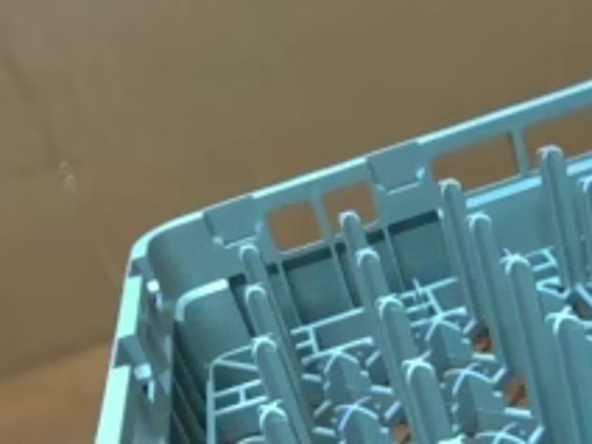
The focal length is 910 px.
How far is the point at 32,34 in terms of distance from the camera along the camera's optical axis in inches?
22.34

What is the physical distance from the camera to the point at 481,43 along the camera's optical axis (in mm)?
579

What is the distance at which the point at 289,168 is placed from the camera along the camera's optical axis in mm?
604

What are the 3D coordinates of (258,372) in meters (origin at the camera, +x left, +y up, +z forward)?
(0.020, -0.080, 0.473)

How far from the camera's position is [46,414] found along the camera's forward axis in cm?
56.7

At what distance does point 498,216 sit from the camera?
0.51 meters

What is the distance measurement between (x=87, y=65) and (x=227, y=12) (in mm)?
93

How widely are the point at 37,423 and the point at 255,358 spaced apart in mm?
173

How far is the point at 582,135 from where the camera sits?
51.5cm

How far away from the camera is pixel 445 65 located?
583 millimetres

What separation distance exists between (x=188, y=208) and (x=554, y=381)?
1.006 feet

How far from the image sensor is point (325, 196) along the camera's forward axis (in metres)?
0.51

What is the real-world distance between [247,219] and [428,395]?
0.584 feet

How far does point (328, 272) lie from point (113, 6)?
210 millimetres

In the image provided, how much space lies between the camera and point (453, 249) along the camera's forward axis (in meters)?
0.49

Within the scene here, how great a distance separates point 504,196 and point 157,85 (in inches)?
8.96

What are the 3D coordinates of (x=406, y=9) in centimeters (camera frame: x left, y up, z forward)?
(-6.8, 12.9, 57.1)

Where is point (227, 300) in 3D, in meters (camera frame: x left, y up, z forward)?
(0.038, -0.045, 0.510)
